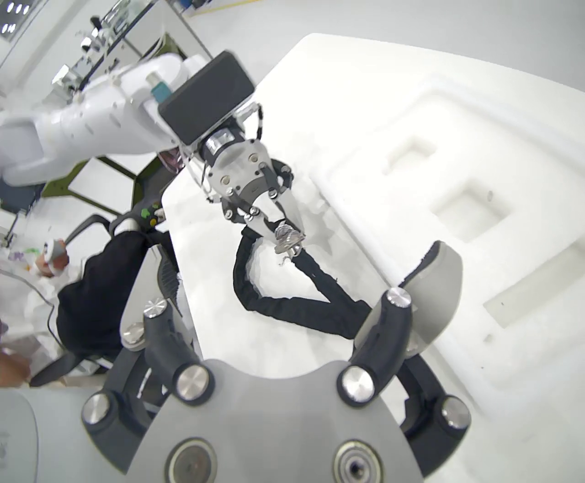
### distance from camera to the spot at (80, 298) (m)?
0.453 m or so.

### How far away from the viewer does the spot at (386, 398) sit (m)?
Roughly 0.209 m.

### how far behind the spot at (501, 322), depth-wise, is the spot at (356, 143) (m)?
0.122 m more distance.

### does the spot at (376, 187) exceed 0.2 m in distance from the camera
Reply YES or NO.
YES.

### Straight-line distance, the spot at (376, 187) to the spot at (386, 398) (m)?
roughly 0.223 m

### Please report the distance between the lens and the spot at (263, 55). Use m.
That's 2.028 m.

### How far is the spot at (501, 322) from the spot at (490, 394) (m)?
Straight line: 0.056 m.

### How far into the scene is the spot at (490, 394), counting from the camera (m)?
Looks like 0.143 m.

